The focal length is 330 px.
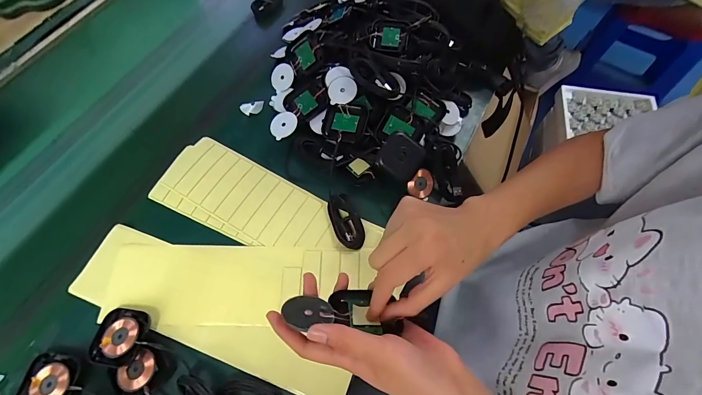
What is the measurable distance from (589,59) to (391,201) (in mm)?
1333

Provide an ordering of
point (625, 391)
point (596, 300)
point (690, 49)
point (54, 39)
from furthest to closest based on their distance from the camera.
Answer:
1. point (690, 49)
2. point (54, 39)
3. point (596, 300)
4. point (625, 391)

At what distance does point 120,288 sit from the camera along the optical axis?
0.411 m

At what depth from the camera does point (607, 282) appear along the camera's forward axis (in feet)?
0.810

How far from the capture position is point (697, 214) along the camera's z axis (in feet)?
0.705

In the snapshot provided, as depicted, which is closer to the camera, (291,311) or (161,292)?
(291,311)

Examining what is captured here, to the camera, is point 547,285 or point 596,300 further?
point 547,285

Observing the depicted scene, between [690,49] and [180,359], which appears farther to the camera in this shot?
[690,49]

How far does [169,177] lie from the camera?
0.474 metres

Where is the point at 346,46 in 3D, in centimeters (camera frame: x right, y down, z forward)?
(-0.6, -21.2, 46.8)

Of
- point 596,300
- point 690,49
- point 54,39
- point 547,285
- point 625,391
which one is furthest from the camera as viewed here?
point 690,49

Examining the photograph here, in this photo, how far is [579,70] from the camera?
4.350ft

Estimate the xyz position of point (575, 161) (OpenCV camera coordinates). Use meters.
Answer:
(0.228, -0.037, 0.337)

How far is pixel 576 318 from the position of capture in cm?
27.2

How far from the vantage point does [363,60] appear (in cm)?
45.3

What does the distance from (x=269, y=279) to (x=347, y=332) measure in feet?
0.677

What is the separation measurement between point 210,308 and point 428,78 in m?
0.419

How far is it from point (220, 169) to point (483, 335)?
412mm

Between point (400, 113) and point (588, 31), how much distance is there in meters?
1.206

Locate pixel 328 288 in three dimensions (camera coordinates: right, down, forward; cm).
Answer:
(-2.8, 11.3, 41.3)

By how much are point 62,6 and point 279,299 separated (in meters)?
0.729

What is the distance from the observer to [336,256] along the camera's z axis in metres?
0.427

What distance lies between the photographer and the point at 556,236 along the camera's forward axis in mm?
408
